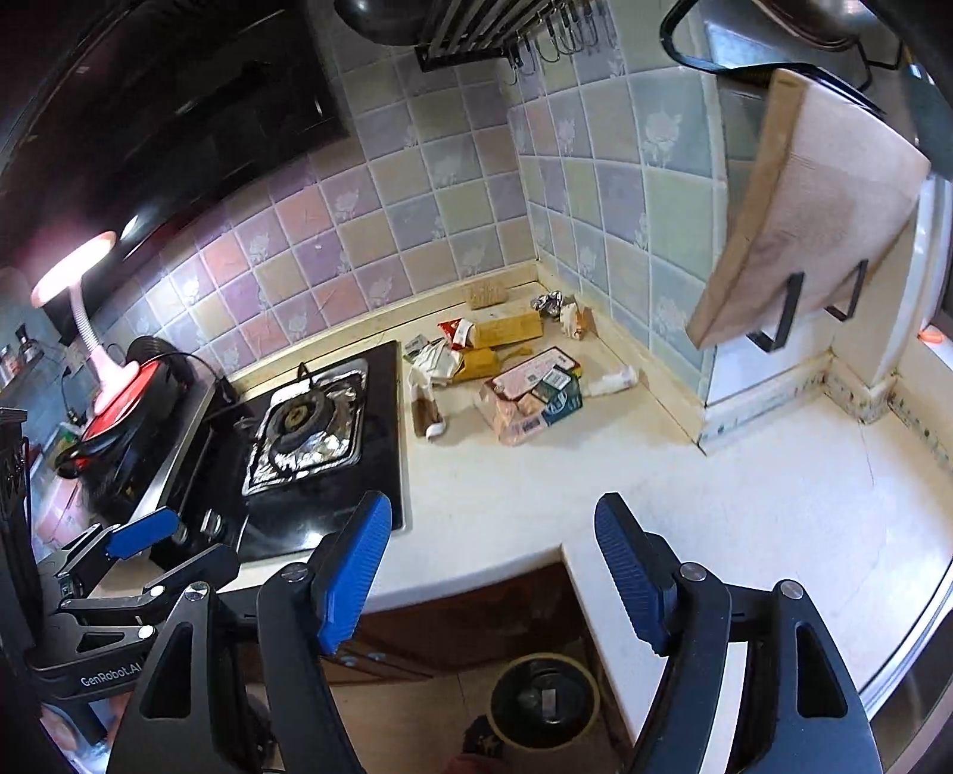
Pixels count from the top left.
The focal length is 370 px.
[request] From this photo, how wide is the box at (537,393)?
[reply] Approx. 12.6 centimeters.
